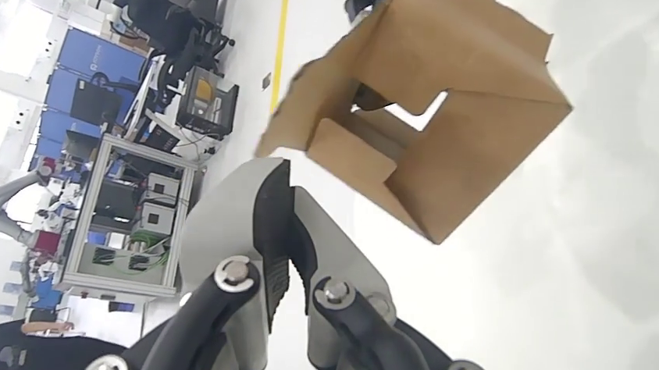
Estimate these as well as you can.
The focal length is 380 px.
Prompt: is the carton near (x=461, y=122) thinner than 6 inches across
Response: yes

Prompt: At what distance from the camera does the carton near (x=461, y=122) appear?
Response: 16 centimetres

